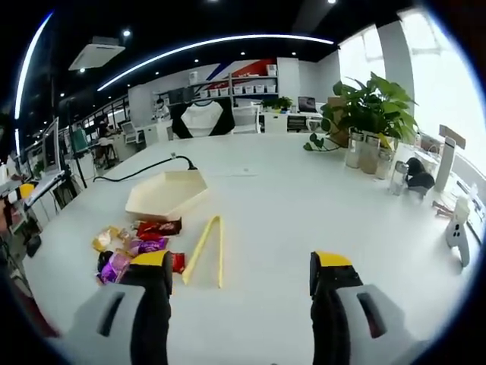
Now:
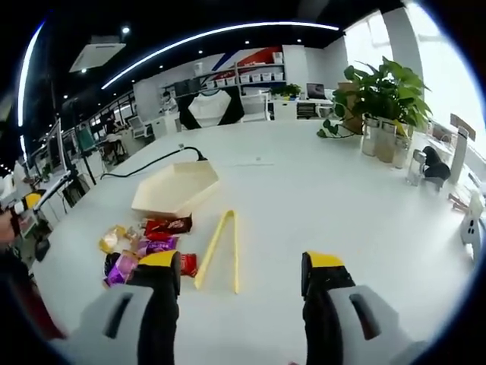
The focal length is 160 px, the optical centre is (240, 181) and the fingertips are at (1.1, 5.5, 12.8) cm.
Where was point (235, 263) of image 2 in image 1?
[220, 262]
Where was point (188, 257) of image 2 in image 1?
[177, 256]
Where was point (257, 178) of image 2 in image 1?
[244, 187]
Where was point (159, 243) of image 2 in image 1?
[151, 243]
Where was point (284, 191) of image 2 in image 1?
[269, 200]
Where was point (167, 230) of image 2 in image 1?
[158, 232]
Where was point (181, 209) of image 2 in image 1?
[171, 213]
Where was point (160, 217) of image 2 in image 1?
[152, 219]
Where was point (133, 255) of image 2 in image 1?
[125, 254]
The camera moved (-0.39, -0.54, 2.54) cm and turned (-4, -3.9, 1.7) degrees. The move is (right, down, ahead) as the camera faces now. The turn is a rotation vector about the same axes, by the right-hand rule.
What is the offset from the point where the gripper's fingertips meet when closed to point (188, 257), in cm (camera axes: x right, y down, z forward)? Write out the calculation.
Match in image 1: (177, 256)
Lens distortion: too large to triangulate
Estimated depth ≈ 19.2 cm
Right of the camera ≈ -7.1 cm
Down from the camera ≈ 10.3 cm
Offset = (right, down, depth) - fingertips = (-7.1, 10.3, 19.2) - (1.1, 5.5, 12.8) = (-8.2, 4.8, 6.4) cm
Between the fingers? no
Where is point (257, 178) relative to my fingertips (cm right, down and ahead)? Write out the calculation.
Match in image 1: (244, 187)
Lens distortion: small
Without the rotation = (244, 187) rotated by (4, 3.9, -1.7) degrees = (255, 176)
Shift in x = 255 - 257 = -2 px, too small to triangulate
Estimated depth ≈ 36.2 cm
Right of the camera ≈ 3.6 cm
Down from the camera ≈ -0.7 cm
Offset = (right, down, depth) - fingertips = (3.6, -0.7, 36.2) - (1.1, 5.5, 12.8) = (2.5, -6.2, 23.4) cm
Between the fingers? no
